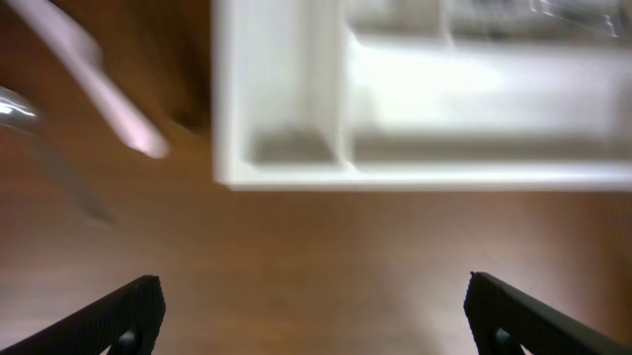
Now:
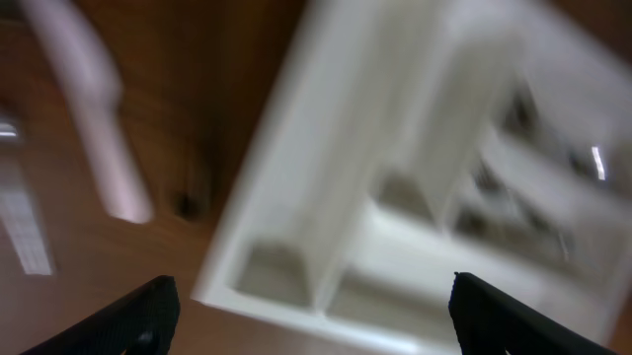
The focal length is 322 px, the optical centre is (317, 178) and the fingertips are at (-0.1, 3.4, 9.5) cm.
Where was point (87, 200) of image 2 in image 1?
[106, 141]
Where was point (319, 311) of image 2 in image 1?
[346, 162]
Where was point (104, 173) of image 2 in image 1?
[108, 111]
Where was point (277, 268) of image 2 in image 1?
[295, 148]
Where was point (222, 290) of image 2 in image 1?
[240, 164]
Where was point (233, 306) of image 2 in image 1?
[258, 179]
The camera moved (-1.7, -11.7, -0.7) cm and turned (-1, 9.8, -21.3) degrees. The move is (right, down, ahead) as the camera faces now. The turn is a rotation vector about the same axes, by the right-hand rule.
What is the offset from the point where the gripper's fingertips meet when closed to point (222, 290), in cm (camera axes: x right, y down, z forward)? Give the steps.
Match in image 1: (240, 164)
Lens distortion: small
With the camera's turn undone = (240, 164) rotated by (1, -9.8, 21.3) degrees = (192, 118)
Disparity in y = 118 - 290 = -172 px
Pixels from centre = 118 - 178 = -60 px
Depth = (focal length · move down - pixels from centre · move ahead) / disparity = (322 · (-11.7) - (-60) · (-0.7)) / (-172) = (-3767.4 - 42) / (-172) = -3809.4 / (-172) = 22.1 cm
Right of the camera = (x - centre x) · depth / focal length = (222 - 317) · 22.1 / 322 = -6.5 cm
Down from the camera = (y - centre y) · depth / focal length = (290 - 178) · 22.1 / 322 = 7.7 cm
Offset = (right, down, depth) - fingertips = (-6.5, 7.7, 22.1) - (-0.1, 3.4, 9.5) = (-6.4, 4.3, 12.6) cm
Between the fingers? no
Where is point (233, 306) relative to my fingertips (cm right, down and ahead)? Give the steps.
Match in image 1: (258, 179)
Lens distortion: small
With the camera's turn undone = (258, 179) rotated by (1, -9.8, 21.3) degrees = (205, 140)
Disparity in y = 140 - 306 = -166 px
Pixels from centre = 140 - 178 = -38 px
Depth = (focal length · move down - pixels from centre · move ahead) / disparity = (322 · (-11.7) - (-38) · (-0.7)) / (-166) = (-3767.4 - 26.6) / (-166) = -3794 / (-166) = 22.9 cm
Right of the camera = (x - centre x) · depth / focal length = (233 - 317) · 22.9 / 322 = -6.0 cm
Down from the camera = (y - centre y) · depth / focal length = (306 - 178) · 22.9 / 322 = 9.1 cm
Offset = (right, down, depth) - fingertips = (-6.0, 9.1, 22.9) - (-0.1, 3.4, 9.5) = (-5.9, 5.7, 13.4) cm
Between the fingers? no
